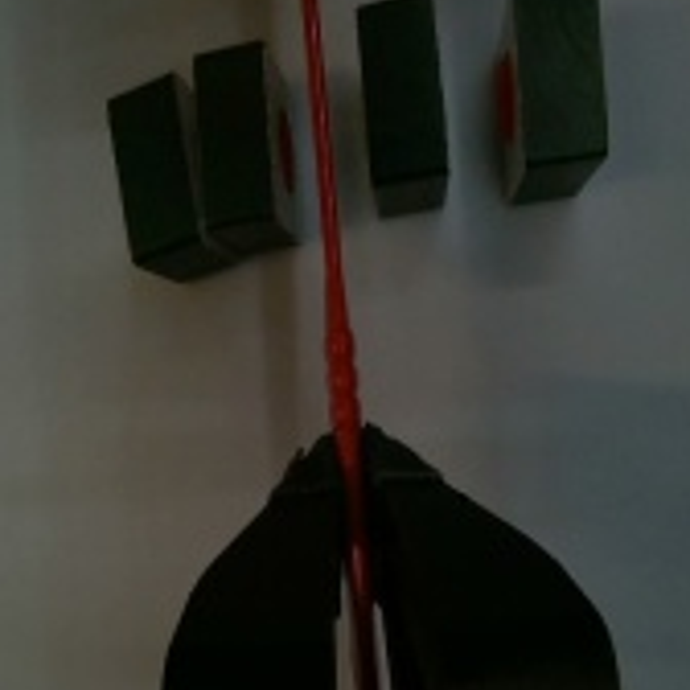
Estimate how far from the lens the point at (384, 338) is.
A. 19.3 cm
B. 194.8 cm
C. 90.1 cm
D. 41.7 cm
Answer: A
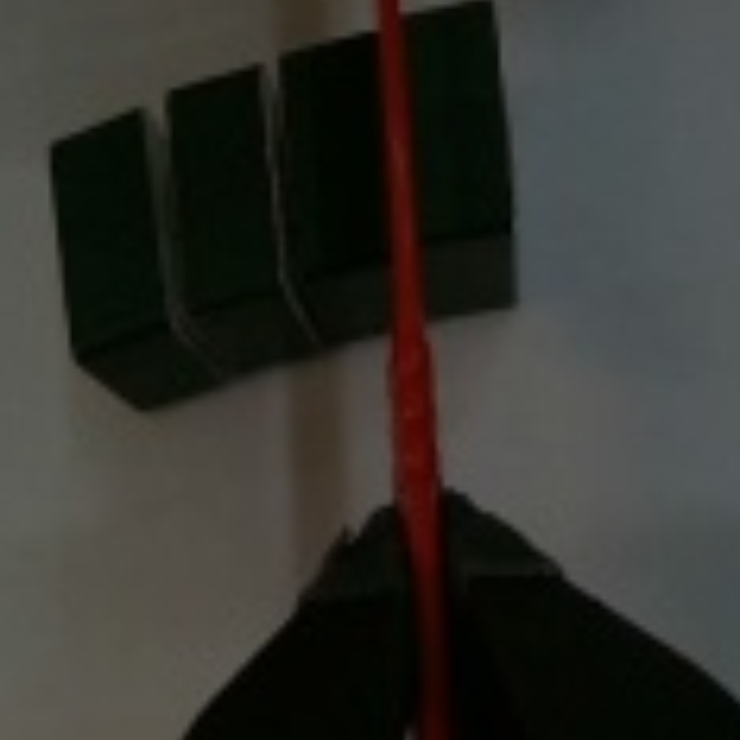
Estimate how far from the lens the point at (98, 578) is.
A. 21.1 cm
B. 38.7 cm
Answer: A
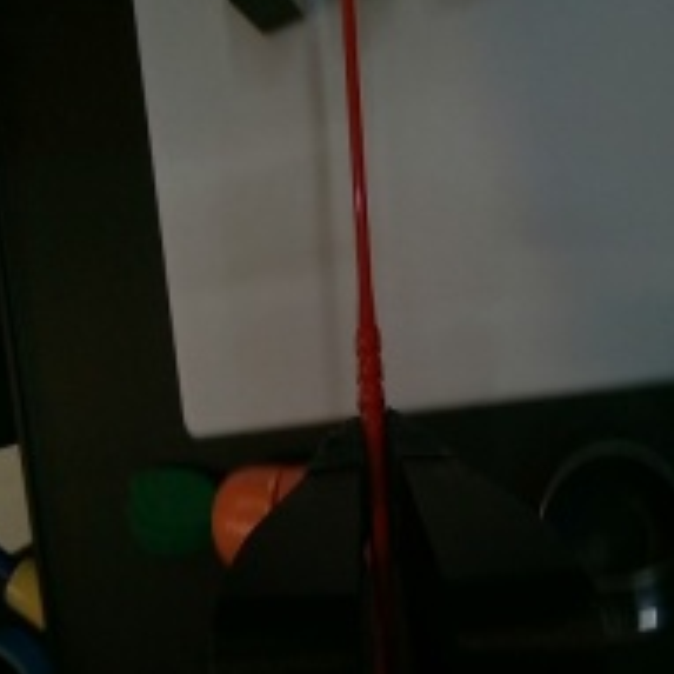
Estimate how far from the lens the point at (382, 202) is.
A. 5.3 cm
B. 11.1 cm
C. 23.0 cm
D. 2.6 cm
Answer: C
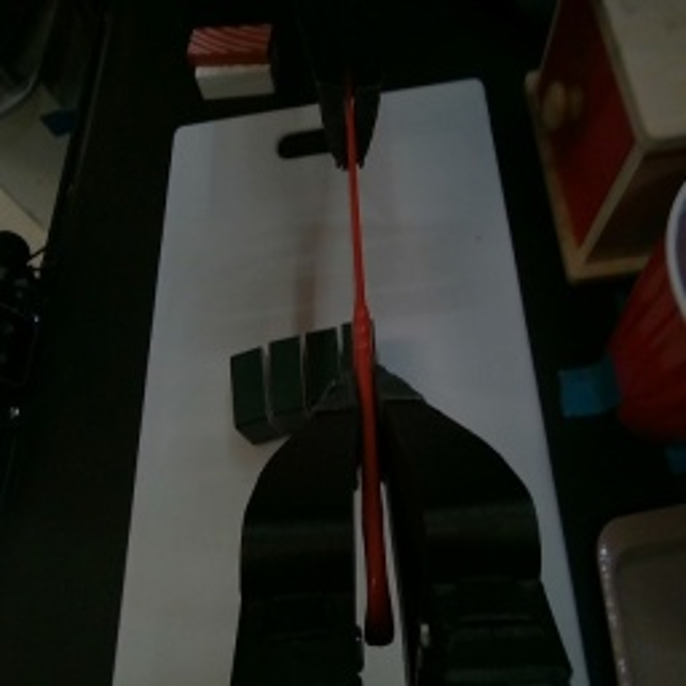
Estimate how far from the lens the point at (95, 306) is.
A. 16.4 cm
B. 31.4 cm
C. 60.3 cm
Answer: B
